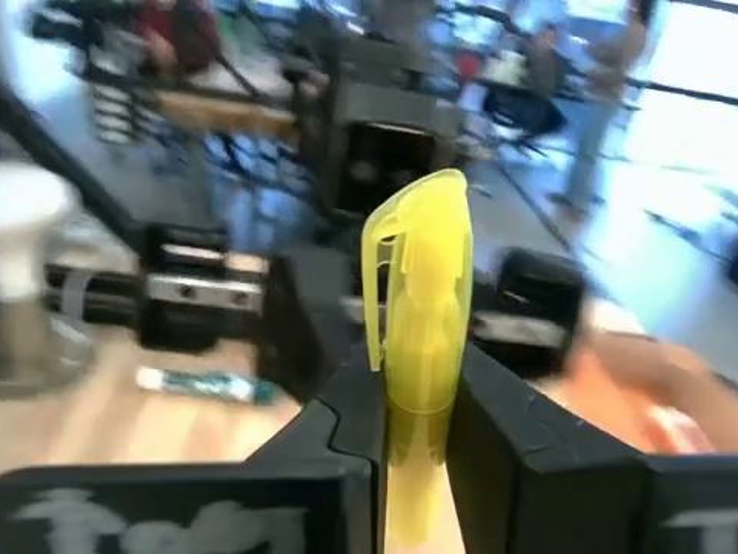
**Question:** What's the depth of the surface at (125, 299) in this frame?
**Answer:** 20.6 in.

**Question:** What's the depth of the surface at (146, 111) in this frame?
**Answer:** 58.2 in.

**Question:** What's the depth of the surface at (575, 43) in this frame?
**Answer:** 153.2 in.

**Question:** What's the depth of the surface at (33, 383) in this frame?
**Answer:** 16.2 in.

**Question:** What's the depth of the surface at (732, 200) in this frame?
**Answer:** 152.7 in.

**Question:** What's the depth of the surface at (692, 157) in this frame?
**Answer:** 174.4 in.

